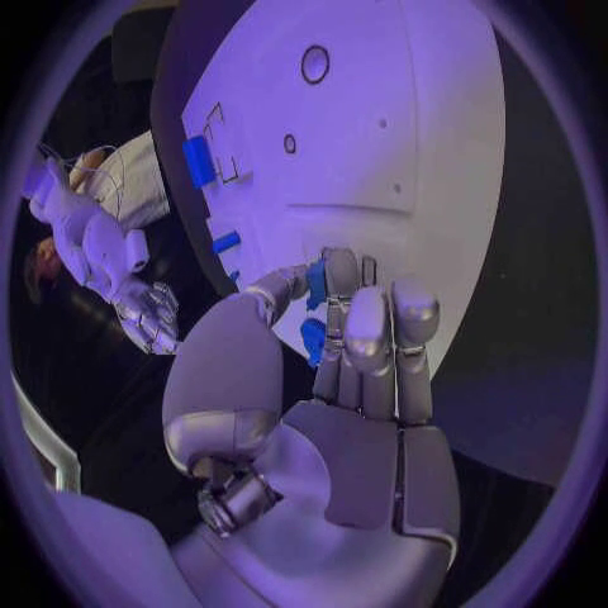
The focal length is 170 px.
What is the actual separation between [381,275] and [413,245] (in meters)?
0.030

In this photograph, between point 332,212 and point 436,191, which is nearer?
point 436,191

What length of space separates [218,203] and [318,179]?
0.210m

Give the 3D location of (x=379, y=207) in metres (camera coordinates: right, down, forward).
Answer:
(0.045, -0.049, 0.095)

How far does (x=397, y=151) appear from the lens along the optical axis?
71mm

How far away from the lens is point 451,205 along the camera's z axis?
7.0 cm

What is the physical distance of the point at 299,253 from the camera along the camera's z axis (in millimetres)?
171

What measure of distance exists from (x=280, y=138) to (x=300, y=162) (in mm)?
26

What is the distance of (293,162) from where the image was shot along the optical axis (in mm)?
117

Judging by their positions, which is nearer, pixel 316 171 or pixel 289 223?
pixel 316 171

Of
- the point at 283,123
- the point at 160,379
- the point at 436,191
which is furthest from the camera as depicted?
the point at 160,379

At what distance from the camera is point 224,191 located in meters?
0.212

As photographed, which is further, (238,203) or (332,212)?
(238,203)

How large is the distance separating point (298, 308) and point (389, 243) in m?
0.155

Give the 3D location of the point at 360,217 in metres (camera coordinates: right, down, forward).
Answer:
(0.038, -0.050, 0.112)

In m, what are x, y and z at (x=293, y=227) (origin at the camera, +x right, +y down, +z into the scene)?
(-0.013, -0.061, 0.161)

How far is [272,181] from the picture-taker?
0.147m

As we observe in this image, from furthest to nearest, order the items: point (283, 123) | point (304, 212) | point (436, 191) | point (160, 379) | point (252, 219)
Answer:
1. point (160, 379)
2. point (252, 219)
3. point (304, 212)
4. point (283, 123)
5. point (436, 191)

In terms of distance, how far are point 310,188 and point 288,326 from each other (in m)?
0.203

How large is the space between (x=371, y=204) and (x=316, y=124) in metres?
0.057

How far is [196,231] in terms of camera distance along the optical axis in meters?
0.407

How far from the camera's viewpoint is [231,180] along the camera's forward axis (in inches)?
6.19

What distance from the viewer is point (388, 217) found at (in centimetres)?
9.9
